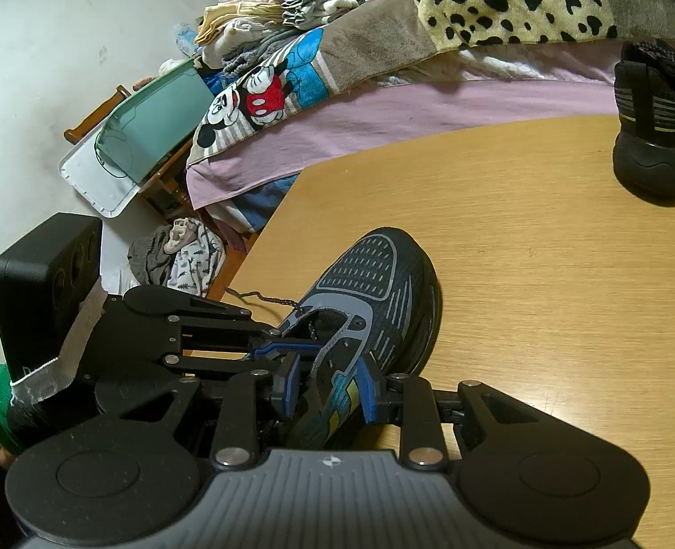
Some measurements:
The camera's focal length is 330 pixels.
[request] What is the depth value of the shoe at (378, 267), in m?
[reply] ~0.230 m.
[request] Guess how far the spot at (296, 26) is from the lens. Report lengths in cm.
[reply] ~55.0 cm.
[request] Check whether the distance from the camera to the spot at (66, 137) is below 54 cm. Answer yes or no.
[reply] No.
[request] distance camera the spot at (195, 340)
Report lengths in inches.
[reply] ~6.9 in.
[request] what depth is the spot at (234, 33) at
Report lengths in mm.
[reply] ~506 mm.
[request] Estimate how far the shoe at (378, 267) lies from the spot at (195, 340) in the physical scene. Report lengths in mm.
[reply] ~131 mm.
